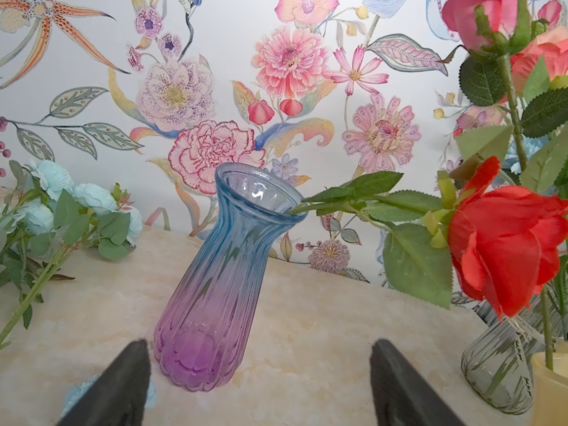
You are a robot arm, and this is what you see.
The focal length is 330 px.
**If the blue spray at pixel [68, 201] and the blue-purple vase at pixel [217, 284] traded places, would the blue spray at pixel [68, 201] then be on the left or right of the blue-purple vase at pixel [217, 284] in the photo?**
Right

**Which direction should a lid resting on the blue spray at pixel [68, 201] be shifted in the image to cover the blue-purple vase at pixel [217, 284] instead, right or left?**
Right

